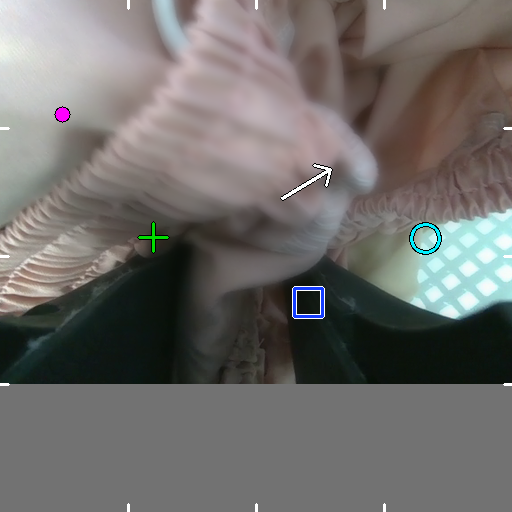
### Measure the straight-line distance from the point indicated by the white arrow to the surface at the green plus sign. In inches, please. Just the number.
1.9

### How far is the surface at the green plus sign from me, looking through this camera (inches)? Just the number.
3.9

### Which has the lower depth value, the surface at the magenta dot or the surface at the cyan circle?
surface at the magenta dot

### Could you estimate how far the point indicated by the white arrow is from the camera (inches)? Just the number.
3.2

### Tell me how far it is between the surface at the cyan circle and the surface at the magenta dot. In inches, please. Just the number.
8.2

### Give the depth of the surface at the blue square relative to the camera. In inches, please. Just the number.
3.8

